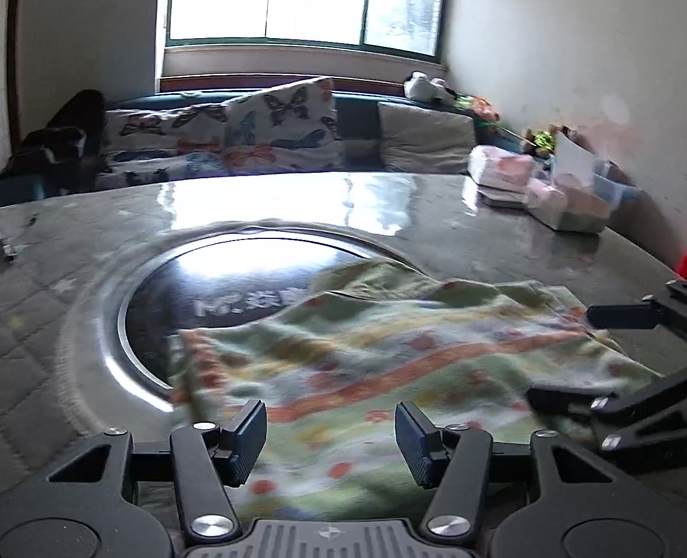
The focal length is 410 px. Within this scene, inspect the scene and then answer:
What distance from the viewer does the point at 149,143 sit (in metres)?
1.63

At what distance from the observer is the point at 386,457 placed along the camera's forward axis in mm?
164

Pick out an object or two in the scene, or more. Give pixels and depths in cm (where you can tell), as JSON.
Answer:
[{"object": "round dark glass inset", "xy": [231, 283]}, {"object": "grey table", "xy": [1, 342], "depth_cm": 21.6}, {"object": "butterfly-print sofa", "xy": [241, 135], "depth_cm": 179.6}]

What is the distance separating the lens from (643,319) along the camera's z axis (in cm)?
21.4

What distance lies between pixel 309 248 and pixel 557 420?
0.27 meters

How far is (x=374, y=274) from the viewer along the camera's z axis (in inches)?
12.59

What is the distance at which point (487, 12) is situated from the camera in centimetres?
227.4

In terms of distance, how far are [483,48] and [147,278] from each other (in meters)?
2.92

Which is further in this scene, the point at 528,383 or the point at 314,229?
the point at 314,229

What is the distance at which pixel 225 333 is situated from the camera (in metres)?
0.24

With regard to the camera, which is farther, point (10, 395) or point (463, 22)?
point (463, 22)

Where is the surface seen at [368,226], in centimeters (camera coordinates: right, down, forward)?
(2.7, -5.9, 44.8)

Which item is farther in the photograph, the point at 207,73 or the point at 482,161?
the point at 207,73

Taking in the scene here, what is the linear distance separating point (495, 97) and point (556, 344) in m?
2.68

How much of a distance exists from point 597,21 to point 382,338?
233.3 centimetres

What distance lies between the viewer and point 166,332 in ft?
0.85

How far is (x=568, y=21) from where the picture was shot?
5.520ft

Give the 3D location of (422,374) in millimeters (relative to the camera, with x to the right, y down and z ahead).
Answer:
(44, 52, 216)
